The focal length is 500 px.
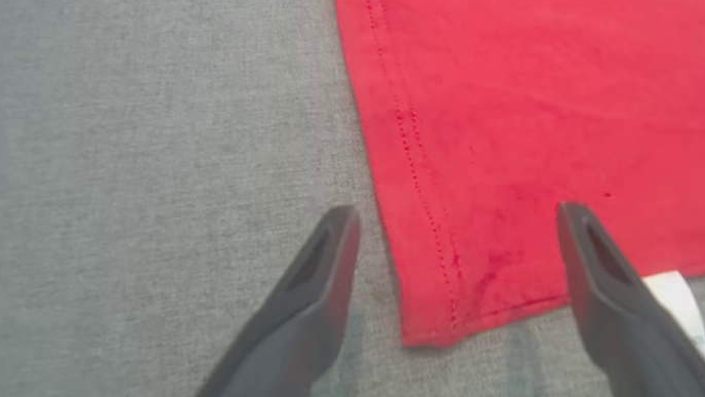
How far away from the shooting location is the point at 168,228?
0.531 ft

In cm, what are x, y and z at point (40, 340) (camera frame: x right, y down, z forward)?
(-7.9, 3.6, 15.2)

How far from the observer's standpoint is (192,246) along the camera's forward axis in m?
0.158

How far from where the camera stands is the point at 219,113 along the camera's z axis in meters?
0.180

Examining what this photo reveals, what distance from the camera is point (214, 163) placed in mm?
171

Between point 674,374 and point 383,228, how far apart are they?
98 millimetres

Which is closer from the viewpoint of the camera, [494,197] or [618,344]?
[618,344]

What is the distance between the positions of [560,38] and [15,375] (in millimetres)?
193

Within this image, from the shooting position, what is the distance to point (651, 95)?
162 mm

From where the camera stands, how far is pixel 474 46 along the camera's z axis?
18.0 cm

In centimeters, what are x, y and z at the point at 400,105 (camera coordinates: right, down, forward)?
(1.5, -3.1, 16.9)

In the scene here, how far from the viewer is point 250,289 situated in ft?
0.494

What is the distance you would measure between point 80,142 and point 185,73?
0.127 feet

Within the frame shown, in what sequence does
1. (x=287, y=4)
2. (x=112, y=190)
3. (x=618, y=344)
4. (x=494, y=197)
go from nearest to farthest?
(x=618, y=344)
(x=494, y=197)
(x=112, y=190)
(x=287, y=4)

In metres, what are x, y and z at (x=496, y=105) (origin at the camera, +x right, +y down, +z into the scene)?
(0.048, -0.031, 0.166)

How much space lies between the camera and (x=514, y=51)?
17.7 centimetres

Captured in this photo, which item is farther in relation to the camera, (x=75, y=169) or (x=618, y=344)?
(x=75, y=169)

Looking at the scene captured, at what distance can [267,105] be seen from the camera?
7.07 inches

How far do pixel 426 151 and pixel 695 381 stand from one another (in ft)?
0.361

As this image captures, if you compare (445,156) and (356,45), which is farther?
(356,45)

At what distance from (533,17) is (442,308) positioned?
12.0 cm

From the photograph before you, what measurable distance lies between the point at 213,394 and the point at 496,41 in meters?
0.152

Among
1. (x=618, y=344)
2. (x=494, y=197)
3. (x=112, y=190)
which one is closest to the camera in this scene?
(x=618, y=344)
